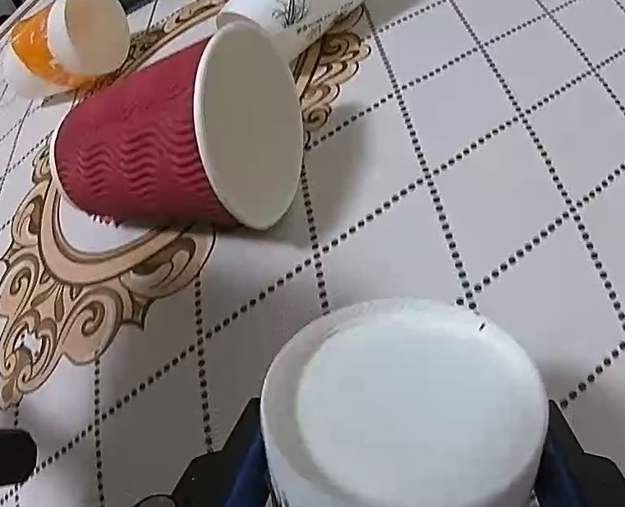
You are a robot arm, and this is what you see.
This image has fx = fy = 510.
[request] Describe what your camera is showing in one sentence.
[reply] Several paper cups, including a dark red one lying on its side, are on a white surface patterned with dotted lines and ornate gold-brown scrolls, with a white cup base in the foreground by the gripper.
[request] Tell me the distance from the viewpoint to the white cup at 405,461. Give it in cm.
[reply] 8 cm
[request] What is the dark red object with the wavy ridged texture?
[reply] A paper cup
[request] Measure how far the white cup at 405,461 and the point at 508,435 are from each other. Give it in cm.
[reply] 2 cm
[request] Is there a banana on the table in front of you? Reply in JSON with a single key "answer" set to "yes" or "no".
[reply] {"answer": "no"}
